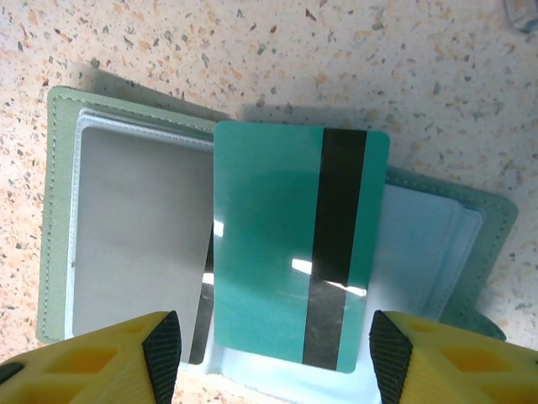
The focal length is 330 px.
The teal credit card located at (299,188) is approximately 5 centimeters in width.
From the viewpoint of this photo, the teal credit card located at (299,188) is 10 centimeters away.
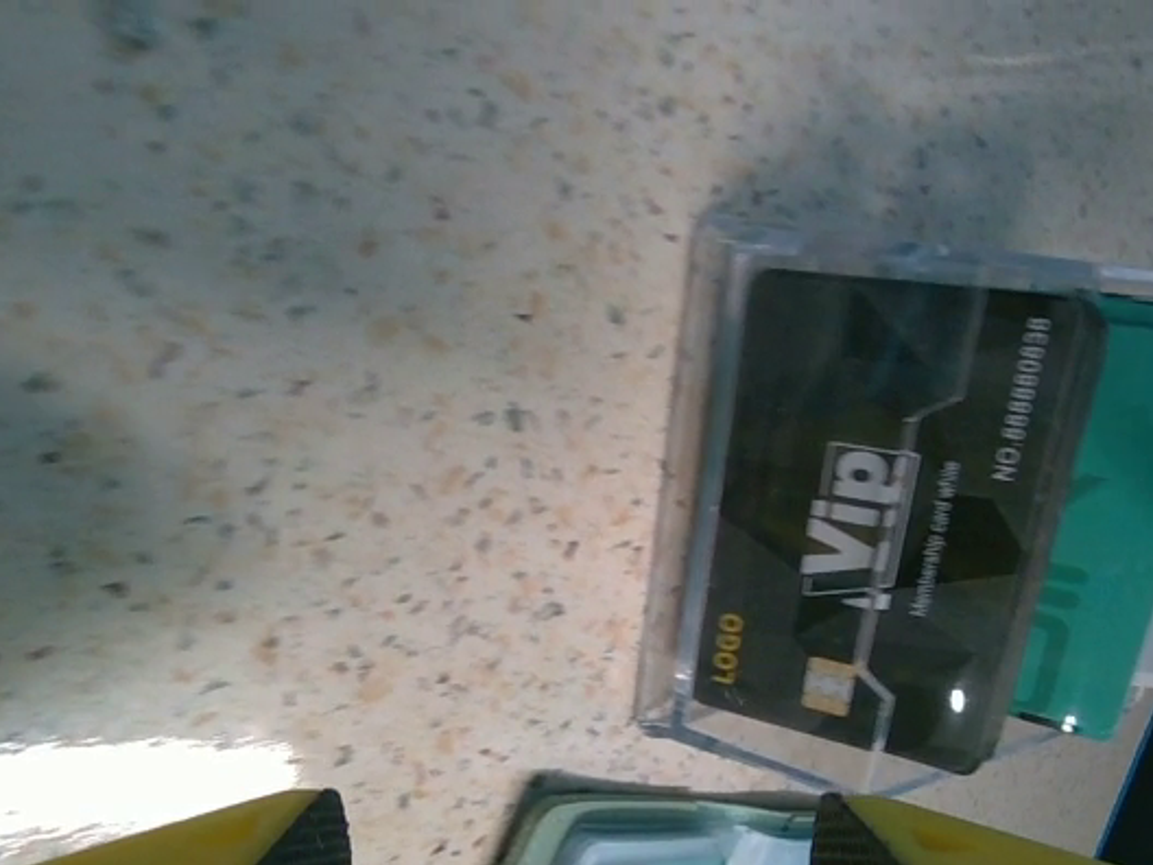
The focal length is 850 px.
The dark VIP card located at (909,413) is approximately 6 centimeters in width.
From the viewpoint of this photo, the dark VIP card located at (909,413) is 14 centimeters away.
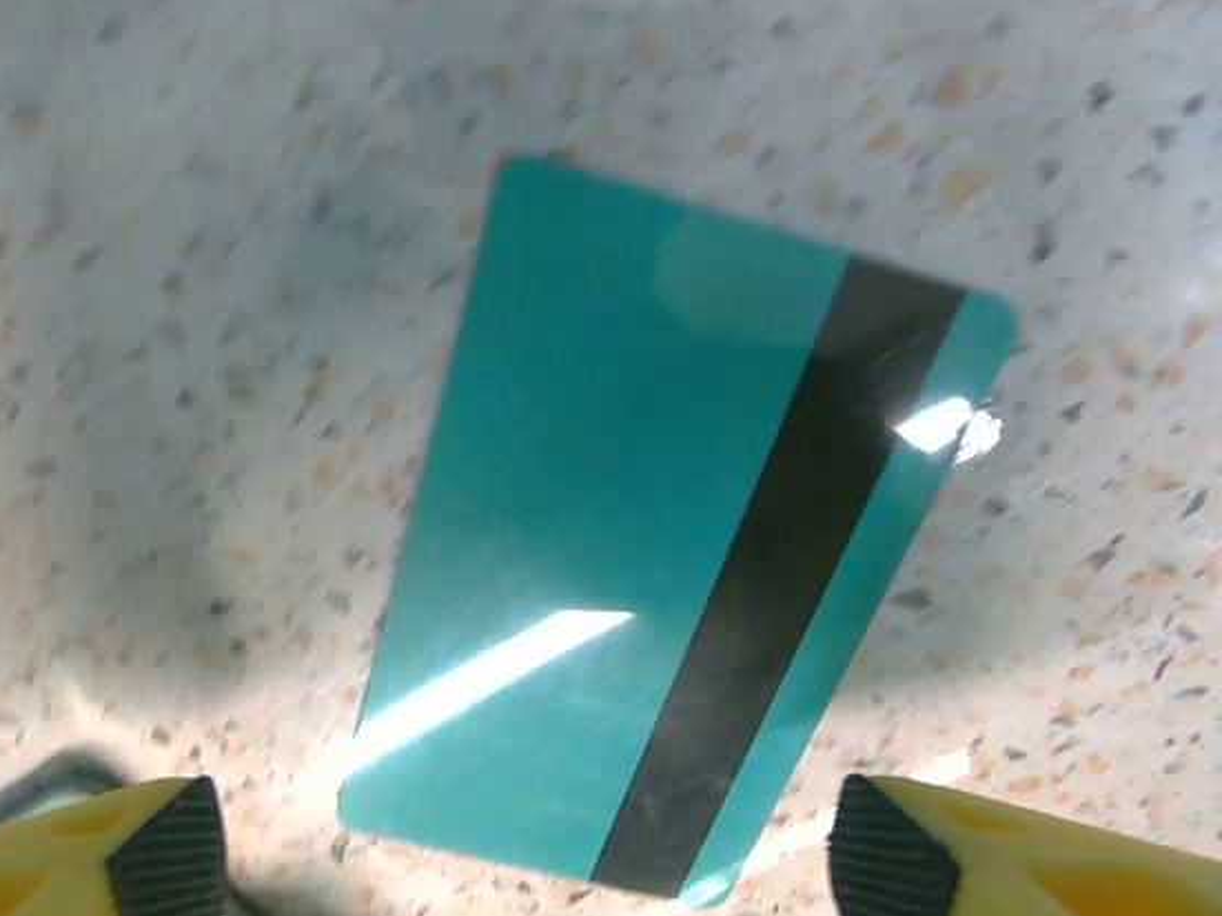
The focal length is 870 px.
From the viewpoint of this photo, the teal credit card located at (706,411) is 9 centimeters away.
